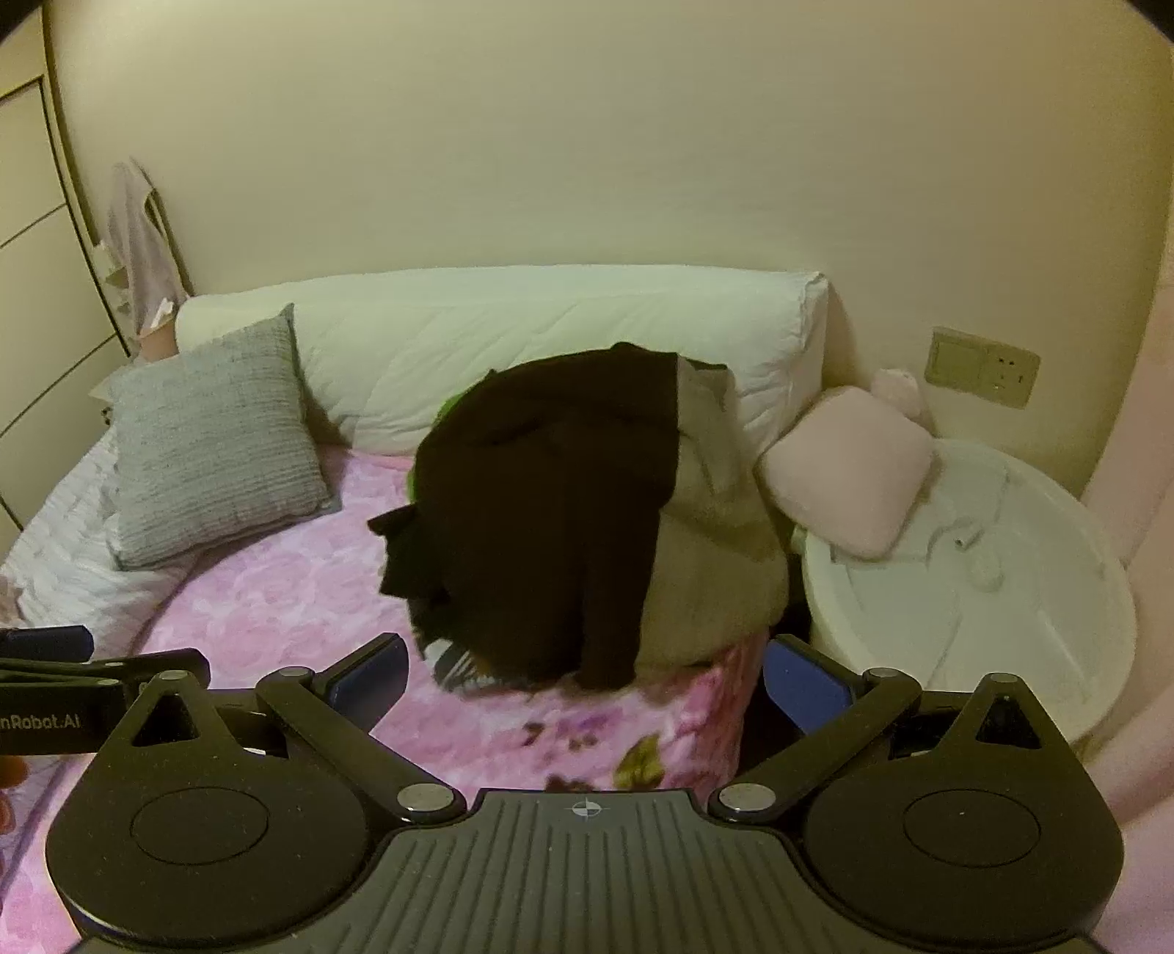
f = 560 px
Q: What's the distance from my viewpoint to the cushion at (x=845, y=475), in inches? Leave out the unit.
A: 23.2
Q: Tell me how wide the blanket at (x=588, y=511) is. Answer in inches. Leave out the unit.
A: 15.8
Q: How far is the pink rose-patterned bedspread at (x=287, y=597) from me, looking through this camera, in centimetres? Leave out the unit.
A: 71.5
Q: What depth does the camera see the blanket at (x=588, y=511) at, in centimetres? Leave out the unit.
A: 50.4
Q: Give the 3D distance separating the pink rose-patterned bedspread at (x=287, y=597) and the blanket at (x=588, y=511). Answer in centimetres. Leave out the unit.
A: 48.4
